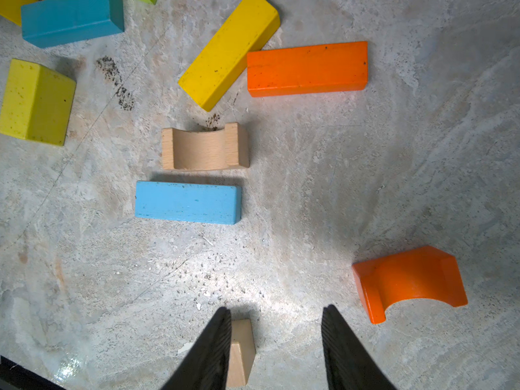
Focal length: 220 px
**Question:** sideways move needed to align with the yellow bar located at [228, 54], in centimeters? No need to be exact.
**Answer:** left 3

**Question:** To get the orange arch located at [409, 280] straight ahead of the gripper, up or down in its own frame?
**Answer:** down

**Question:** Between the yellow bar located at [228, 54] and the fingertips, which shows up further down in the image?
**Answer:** the fingertips

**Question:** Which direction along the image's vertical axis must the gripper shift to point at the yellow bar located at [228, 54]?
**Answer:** up

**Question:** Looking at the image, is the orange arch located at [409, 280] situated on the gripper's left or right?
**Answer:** right

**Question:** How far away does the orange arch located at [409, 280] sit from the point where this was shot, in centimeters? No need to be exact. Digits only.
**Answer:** 16

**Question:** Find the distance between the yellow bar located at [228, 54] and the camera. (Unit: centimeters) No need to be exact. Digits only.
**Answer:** 17

